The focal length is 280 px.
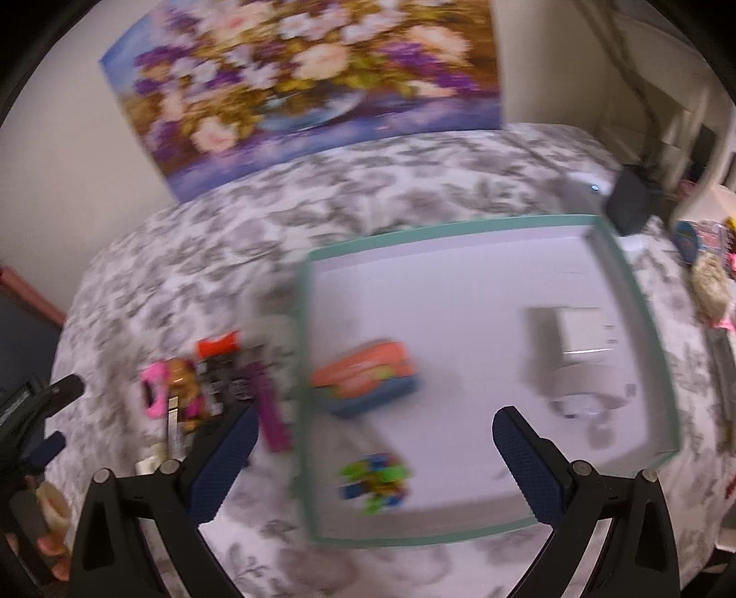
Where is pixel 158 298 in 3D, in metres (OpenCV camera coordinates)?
(-0.295, -0.036, 0.306)

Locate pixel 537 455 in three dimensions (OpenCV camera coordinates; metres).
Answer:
(0.051, 0.041, 0.070)

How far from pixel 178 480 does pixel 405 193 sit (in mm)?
316

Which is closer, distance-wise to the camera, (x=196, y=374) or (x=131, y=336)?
(x=196, y=374)

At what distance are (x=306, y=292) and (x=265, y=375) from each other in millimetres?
79

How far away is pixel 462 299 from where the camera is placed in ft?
0.73

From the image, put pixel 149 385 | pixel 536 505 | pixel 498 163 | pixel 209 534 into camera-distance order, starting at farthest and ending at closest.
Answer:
pixel 498 163 > pixel 149 385 > pixel 209 534 > pixel 536 505

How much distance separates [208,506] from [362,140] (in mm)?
445

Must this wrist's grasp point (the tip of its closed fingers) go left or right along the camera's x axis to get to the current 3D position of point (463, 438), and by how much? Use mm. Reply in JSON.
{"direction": "right", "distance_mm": 62}

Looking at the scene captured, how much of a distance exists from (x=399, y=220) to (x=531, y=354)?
0.18 m

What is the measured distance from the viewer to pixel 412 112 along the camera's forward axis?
317 mm

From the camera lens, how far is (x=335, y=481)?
18.4 centimetres

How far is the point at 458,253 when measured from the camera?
241 millimetres

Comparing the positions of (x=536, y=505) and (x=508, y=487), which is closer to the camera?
(x=536, y=505)

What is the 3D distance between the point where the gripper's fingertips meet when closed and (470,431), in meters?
0.09

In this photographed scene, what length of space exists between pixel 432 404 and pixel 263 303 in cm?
18.5

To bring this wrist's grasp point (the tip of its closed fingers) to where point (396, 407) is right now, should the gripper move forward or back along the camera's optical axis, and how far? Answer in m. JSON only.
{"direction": "forward", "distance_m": 0.069}

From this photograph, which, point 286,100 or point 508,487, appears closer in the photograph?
point 508,487

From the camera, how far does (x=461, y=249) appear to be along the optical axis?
0.24 m

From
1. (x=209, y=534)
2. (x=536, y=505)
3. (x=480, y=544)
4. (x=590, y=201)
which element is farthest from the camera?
(x=590, y=201)

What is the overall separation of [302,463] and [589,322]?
23.1cm

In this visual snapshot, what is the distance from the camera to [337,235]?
0.933ft

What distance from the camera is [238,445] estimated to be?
3.39 inches

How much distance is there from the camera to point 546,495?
0.199 ft

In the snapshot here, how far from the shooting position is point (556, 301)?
0.668 ft

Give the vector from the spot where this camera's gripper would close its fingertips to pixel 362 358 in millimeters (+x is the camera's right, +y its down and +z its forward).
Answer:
(-8, -13, 67)

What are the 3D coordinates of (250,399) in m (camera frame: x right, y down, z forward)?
(-0.100, 0.061, 0.210)
